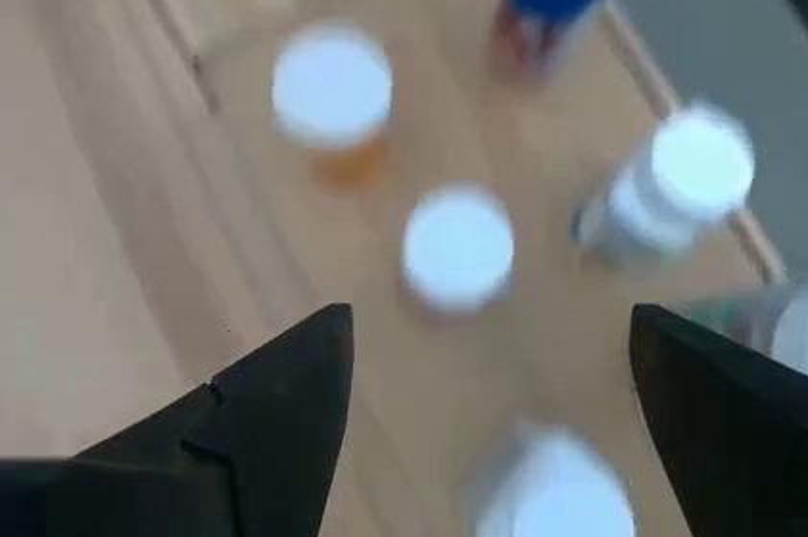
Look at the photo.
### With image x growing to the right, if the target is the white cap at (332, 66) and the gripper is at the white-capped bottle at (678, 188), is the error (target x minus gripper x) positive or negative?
negative

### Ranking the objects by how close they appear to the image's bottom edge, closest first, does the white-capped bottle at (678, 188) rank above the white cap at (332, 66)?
yes

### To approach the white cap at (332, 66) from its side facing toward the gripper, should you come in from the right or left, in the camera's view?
right

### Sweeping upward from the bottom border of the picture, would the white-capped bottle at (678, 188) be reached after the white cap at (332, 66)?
no

